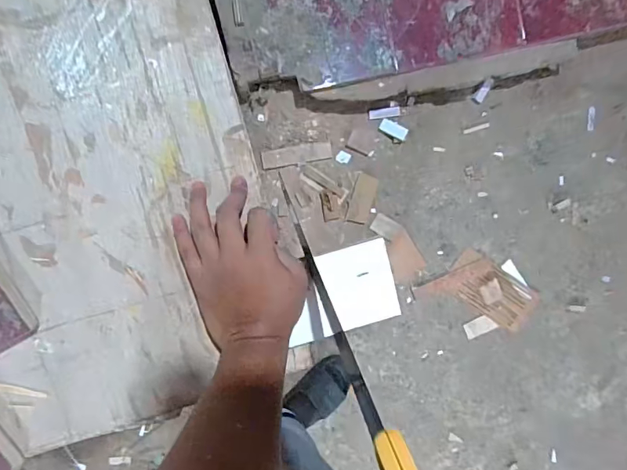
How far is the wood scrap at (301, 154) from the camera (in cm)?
110.1
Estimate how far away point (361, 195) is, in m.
1.12
